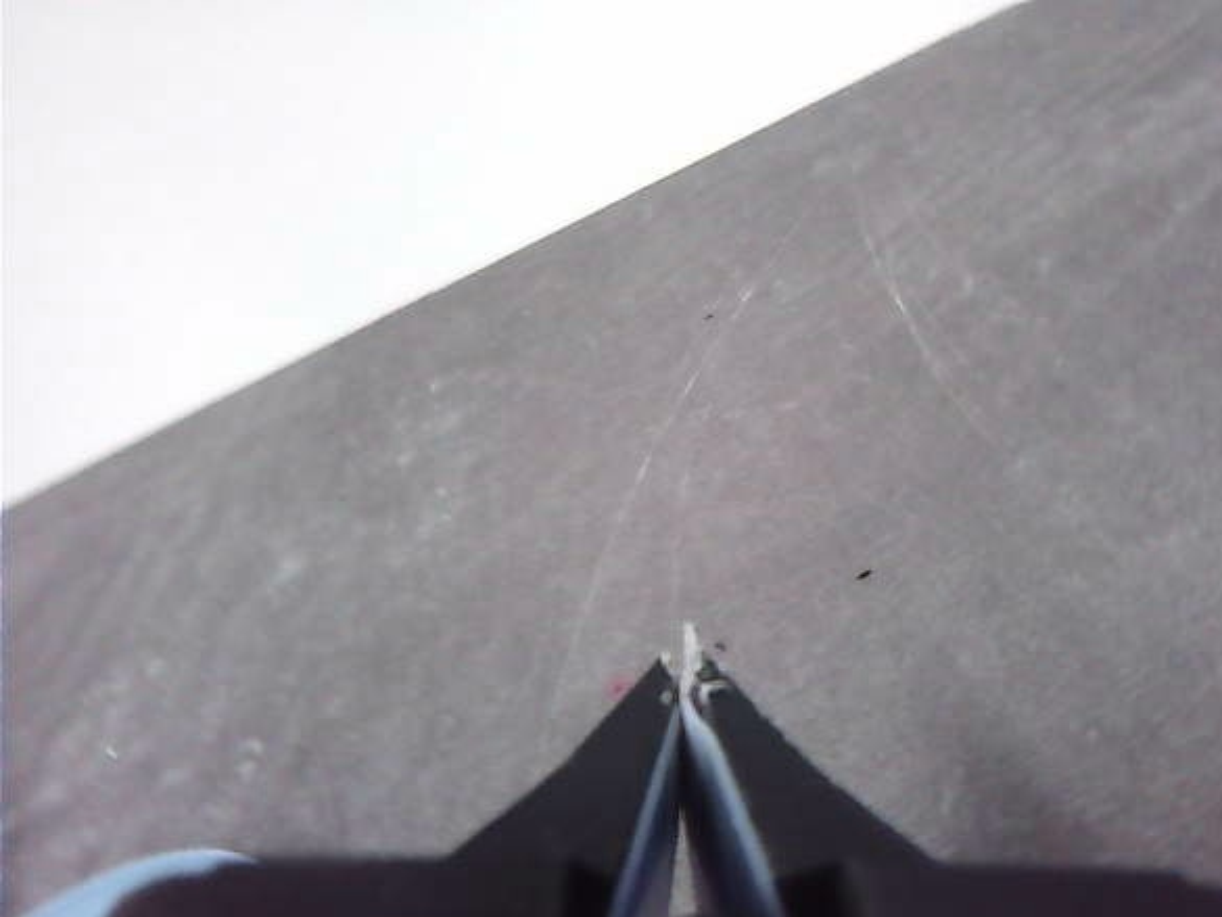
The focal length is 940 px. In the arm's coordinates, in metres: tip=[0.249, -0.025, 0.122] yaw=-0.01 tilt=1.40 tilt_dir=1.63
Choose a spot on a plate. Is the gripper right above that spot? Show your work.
Plate: at (84, 907)
Spot straight below the gripper: below the picture
Error right in the picture ≈ -0.243 m
Error up in the picture ≈ 0.085 m
Picture right, in the arm's axes = (cos(yaw), sin(yaw)) = (cos(-0.01), sin(-0.01)) = (1.000, -0.010)
Picture up, in the arm's axes = (-sin(yaw), cos(yaw)) = (0.010, 1.000)
Move = error right · picture right + error up · picture up = -0.243 · (1.000, -0.010) + 0.085 · (0.010, 1.000) = (-0.242, 0.087) m
Goal = tip + move = (0.249, -0.025) + (-0.242, 0.087) = (0.007, 0.062) m
Length of the move = √((-0.242)² + 0.087²) = 0.257 m
Lined up (within 0.02 m)? 0.257 ≥ 0.02, so no
